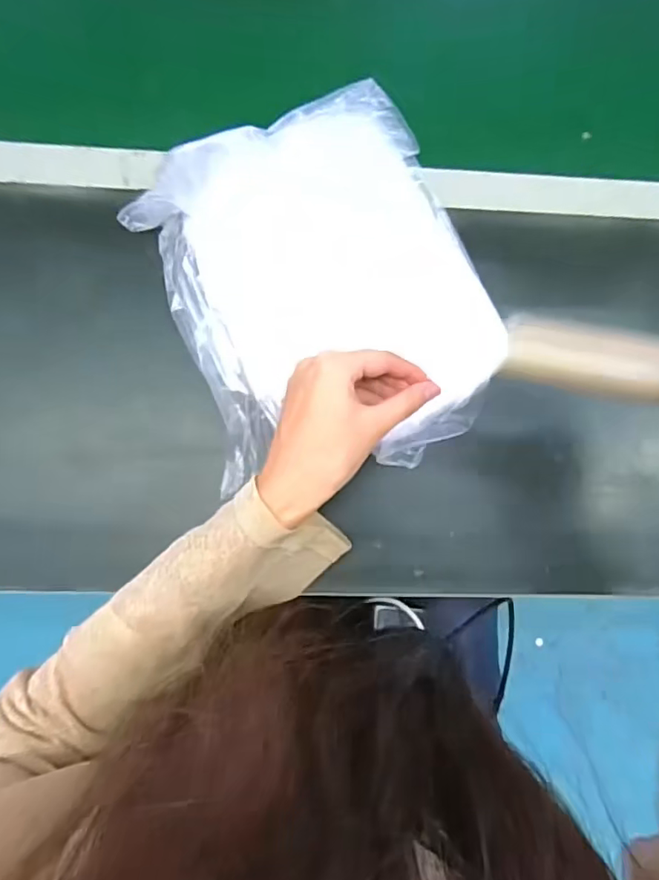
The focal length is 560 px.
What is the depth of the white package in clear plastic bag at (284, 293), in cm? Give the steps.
Edges: (281, 116), (414, 467)
True size ≈ 27.6 cm
Apparent size = √((414 − 281)² + (467 − 116)²) = 375 px
Depth = focal length × true size ÷ apparent size = 560 × 27.6 ÷ 375 = 41.2 cm
